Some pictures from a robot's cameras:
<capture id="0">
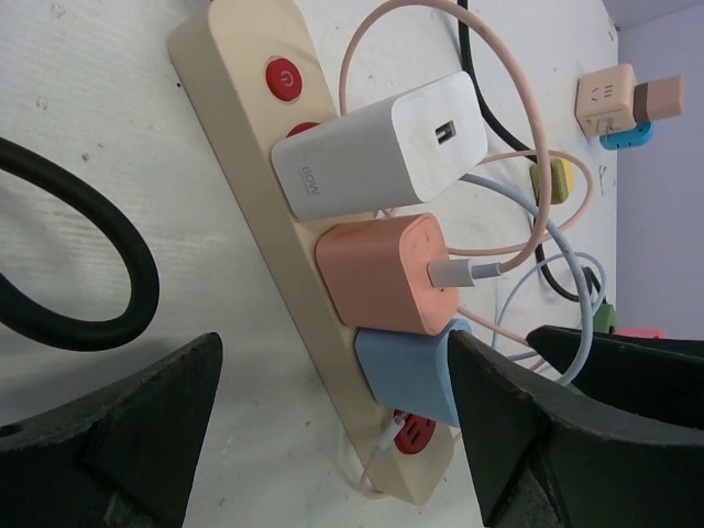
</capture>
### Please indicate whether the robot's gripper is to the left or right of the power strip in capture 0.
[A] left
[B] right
[B] right

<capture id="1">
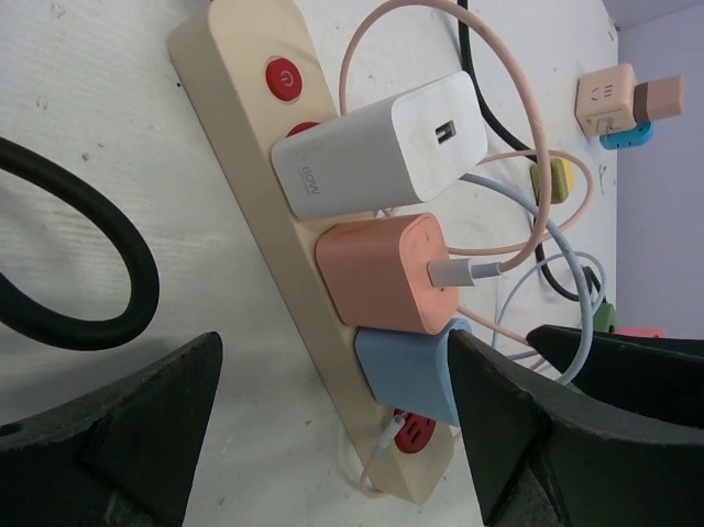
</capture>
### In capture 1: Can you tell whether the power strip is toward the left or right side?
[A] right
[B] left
[B] left

